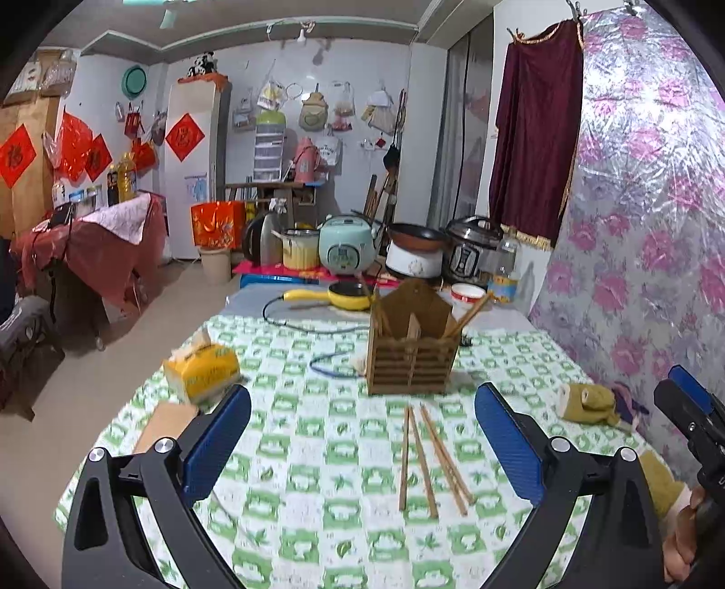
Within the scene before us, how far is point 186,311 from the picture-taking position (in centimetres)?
155.6

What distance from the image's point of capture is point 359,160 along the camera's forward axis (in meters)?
2.264

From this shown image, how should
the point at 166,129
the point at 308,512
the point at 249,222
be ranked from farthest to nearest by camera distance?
1. the point at 166,129
2. the point at 249,222
3. the point at 308,512

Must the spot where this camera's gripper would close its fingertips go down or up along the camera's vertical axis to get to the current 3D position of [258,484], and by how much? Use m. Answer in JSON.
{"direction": "down", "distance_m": 0.184}

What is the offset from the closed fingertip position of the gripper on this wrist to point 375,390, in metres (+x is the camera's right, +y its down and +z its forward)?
(0.020, 0.108, 0.339)

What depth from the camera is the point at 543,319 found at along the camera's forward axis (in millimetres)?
818

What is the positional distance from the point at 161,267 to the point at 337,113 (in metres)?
2.178

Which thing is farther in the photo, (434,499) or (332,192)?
(332,192)

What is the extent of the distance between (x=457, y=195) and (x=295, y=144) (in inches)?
60.80

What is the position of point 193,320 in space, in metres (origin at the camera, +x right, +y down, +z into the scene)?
(-1.036, 0.072, 1.470)

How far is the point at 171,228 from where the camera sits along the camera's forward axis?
7.022 feet

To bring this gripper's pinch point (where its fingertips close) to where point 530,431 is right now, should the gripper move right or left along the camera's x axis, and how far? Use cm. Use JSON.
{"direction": "right", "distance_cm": 5.5}

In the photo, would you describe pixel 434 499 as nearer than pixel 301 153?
Yes

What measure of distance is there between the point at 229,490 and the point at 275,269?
940 millimetres

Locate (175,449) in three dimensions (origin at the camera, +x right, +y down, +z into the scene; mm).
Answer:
(-56, 42, 61)

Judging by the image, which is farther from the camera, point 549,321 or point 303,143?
point 303,143

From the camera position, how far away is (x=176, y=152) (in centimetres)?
175.5

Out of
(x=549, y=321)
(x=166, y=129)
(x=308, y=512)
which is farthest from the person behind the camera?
(x=166, y=129)

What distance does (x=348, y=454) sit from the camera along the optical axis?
13.65 inches

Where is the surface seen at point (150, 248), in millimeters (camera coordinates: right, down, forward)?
(-1486, -418, 1487)

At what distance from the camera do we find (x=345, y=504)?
272 millimetres

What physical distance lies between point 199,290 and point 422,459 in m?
2.011

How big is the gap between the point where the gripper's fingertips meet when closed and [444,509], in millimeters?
272

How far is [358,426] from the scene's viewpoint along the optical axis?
1.313ft

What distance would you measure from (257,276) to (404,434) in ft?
2.838

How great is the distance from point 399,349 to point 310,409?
0.174 metres

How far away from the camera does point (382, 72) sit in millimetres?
1827
